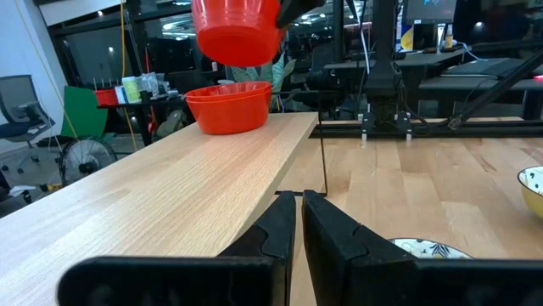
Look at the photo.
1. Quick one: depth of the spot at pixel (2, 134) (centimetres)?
333.0 centimetres.
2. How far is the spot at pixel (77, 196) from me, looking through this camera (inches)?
9.8 inches.
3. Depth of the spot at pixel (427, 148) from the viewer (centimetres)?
63.8 centimetres.
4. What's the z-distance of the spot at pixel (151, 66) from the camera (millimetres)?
3609 millimetres.
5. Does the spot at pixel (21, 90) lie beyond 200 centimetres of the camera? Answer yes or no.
Yes.
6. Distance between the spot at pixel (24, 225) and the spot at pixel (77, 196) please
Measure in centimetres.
4.4 centimetres.
